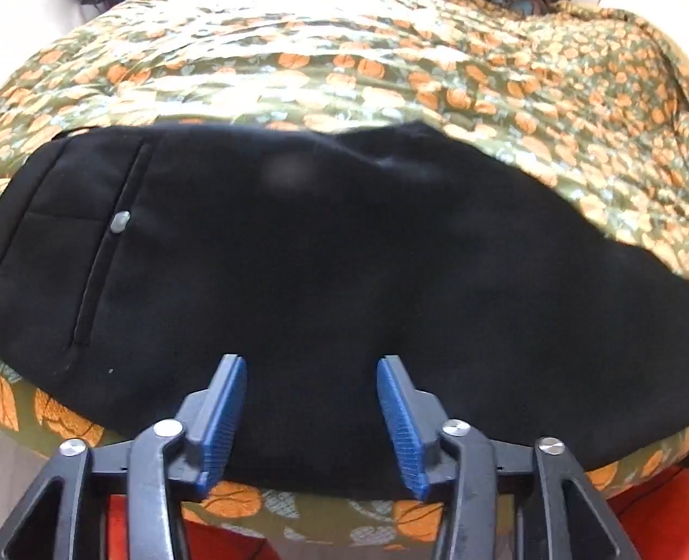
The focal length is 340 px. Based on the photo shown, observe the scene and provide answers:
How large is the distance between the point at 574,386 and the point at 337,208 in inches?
7.13

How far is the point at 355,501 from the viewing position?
0.127 metres

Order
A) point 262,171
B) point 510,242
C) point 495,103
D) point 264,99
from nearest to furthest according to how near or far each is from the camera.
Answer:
point 262,171, point 510,242, point 264,99, point 495,103

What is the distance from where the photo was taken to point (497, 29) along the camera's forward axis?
74.8 centimetres

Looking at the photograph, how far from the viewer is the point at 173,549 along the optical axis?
0.125 feet

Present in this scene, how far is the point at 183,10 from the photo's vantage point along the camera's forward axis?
48.9 centimetres

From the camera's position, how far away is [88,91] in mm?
282

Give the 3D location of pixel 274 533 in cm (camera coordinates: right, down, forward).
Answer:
(-2.9, 11.9, 12.2)

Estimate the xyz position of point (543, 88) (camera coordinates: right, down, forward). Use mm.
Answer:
(398, -364, 491)

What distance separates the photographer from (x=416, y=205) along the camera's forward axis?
0.210 metres

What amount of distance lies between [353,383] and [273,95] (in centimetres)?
27.4

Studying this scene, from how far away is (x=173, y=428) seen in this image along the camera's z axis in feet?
0.230

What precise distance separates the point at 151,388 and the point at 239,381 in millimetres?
52

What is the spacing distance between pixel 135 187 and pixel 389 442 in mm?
180

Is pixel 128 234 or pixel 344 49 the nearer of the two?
pixel 128 234

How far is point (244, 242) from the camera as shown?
6.22 inches

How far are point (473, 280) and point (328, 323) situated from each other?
9.1cm

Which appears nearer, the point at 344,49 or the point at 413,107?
the point at 413,107

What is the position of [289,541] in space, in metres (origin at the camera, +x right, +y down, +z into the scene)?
(-0.022, 0.125, 0.123)

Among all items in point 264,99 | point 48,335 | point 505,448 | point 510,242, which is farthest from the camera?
point 264,99

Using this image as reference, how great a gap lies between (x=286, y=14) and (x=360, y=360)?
24.77 inches

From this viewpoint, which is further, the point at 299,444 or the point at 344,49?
the point at 344,49

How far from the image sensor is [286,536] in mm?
123
